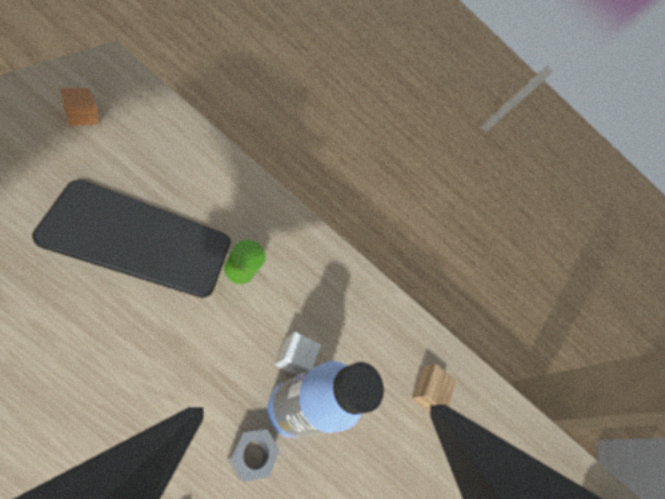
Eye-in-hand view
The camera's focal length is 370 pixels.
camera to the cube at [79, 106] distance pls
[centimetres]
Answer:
approximately 33.0 cm
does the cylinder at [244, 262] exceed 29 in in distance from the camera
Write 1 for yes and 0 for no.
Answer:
0
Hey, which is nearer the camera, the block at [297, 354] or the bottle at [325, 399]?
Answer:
the bottle
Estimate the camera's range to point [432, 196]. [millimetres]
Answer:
approximately 2035 mm
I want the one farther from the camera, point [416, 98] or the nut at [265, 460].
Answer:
point [416, 98]
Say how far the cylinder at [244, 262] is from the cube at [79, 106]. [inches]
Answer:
approximately 8.1 in
